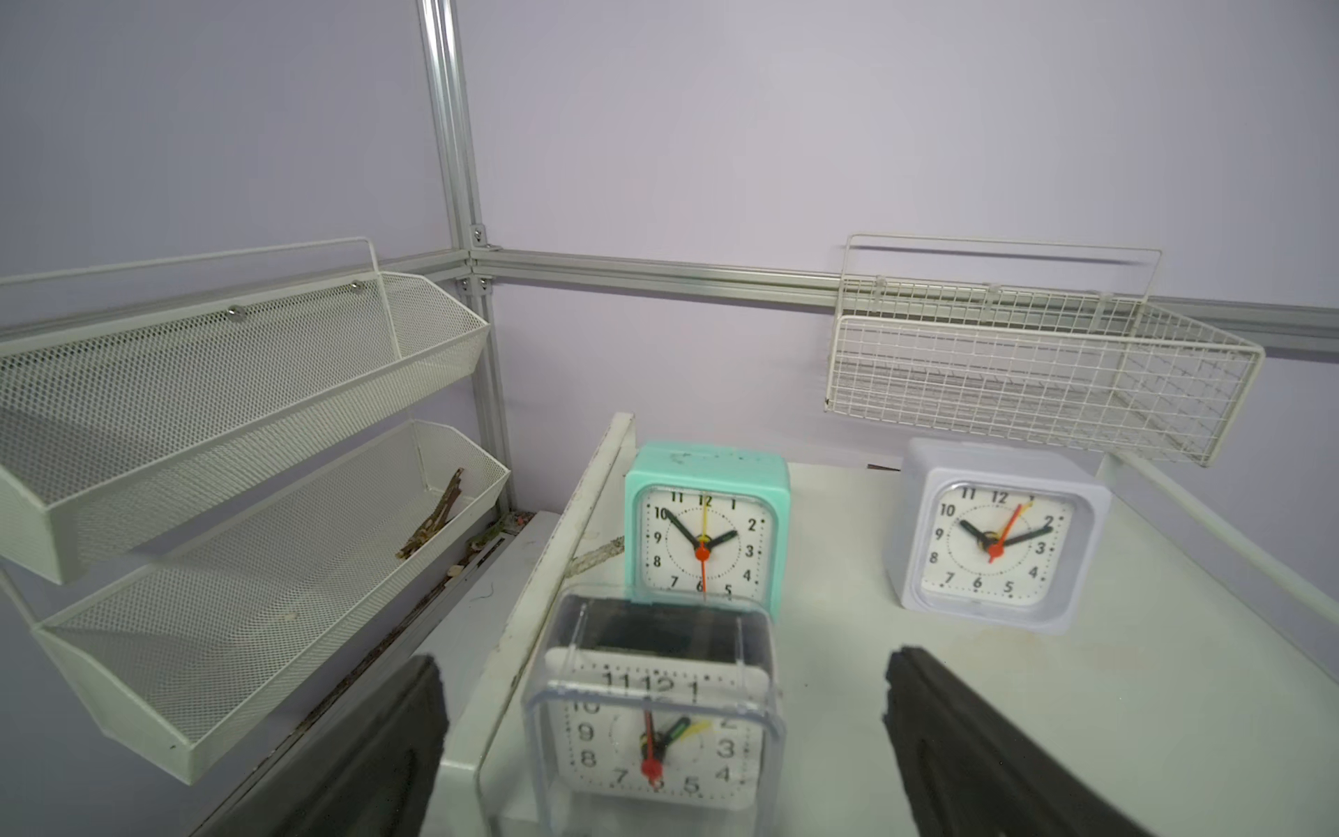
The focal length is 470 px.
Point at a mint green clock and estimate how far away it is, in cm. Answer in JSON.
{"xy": [708, 498], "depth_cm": 17.3}
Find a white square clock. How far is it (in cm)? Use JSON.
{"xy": [997, 524], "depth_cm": 18.0}
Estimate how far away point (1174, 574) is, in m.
0.213
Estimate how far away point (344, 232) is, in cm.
49.4
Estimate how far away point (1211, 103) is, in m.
0.374
